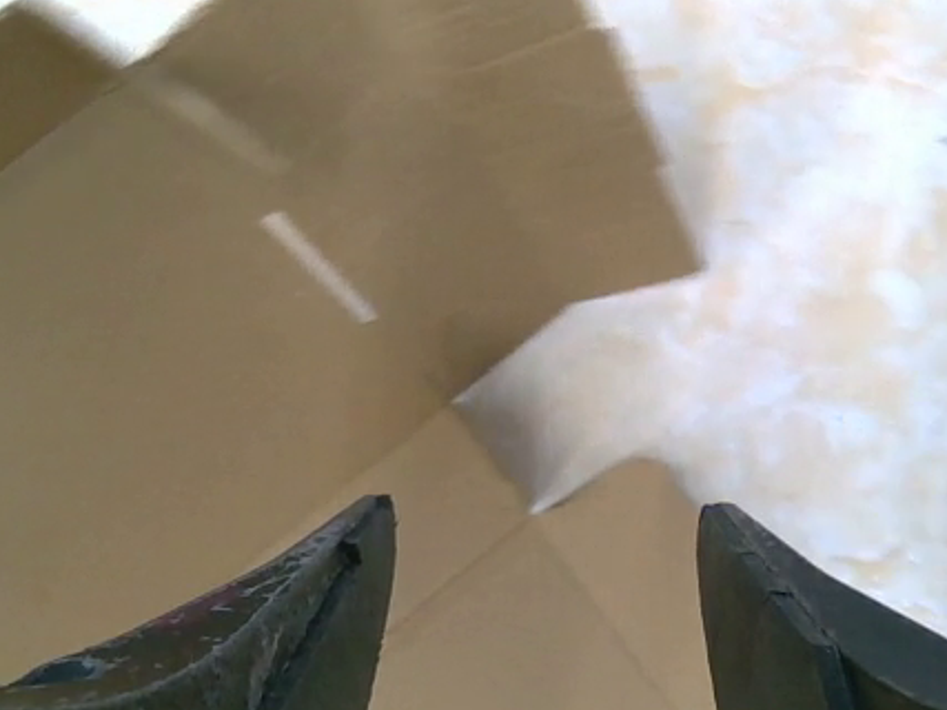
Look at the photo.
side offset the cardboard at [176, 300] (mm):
left 115
